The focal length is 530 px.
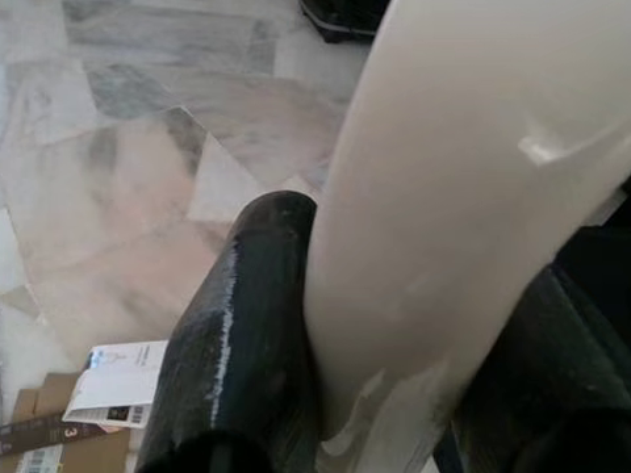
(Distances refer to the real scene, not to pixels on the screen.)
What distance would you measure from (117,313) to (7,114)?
0.581 metres

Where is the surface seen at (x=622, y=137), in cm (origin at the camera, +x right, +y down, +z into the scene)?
(4.8, -1.6, 8.5)

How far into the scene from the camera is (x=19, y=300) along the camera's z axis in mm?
856

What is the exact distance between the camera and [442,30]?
0.281 feet

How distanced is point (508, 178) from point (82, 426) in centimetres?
79.1

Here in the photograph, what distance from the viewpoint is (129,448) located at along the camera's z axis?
2.463ft

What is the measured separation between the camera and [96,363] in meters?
0.776

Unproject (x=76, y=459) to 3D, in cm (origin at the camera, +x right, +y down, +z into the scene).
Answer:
(-32.6, 30.4, 72.4)

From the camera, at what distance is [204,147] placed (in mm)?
1183

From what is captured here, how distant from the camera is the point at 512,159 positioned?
0.292 ft

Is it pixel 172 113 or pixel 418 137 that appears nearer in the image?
pixel 418 137

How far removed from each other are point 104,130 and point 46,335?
51.2 centimetres

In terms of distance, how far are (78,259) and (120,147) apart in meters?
0.308

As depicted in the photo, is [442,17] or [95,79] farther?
[95,79]

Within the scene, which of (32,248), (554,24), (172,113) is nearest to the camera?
(554,24)

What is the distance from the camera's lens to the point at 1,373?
0.778 meters

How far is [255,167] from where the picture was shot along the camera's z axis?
3.853 ft

